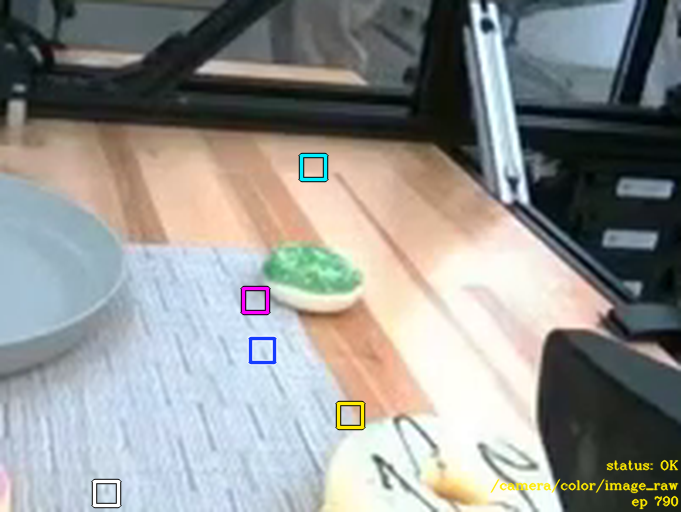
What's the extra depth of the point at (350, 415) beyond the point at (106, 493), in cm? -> about 8.1 centimeters
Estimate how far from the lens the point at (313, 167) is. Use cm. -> about 73.6 centimeters
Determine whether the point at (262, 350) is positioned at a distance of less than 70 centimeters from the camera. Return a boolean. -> true
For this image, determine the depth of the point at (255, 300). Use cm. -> about 53.6 centimeters
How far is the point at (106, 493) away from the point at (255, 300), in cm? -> about 17.4 centimeters
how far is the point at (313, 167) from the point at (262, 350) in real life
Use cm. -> about 26.5 centimeters
